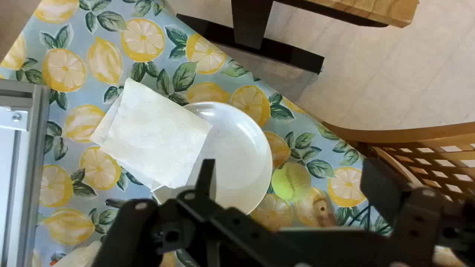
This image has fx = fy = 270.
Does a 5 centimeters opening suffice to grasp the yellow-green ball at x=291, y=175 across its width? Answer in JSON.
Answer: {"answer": false}
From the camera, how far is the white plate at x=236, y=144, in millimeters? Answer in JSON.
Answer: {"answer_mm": 494}
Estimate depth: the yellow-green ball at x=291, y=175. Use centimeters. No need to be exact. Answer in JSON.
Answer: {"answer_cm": 50}
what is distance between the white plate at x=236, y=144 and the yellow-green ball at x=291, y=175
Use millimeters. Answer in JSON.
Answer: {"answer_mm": 116}
